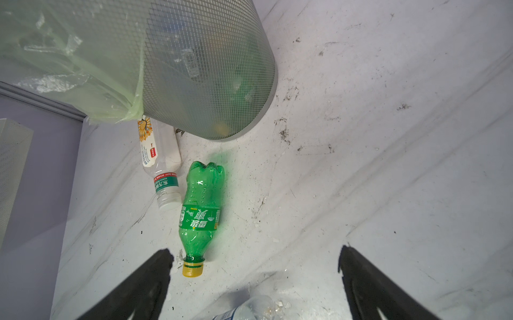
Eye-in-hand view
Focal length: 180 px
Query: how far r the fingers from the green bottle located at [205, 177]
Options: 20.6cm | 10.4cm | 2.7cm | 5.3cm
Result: 20.6cm
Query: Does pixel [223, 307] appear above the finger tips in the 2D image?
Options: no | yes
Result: no
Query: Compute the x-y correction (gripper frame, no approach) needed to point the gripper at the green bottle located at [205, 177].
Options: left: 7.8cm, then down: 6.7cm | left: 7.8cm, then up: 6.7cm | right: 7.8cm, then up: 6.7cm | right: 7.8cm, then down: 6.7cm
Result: left: 7.8cm, then down: 6.7cm
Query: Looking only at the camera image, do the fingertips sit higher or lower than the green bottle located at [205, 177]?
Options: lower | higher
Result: lower
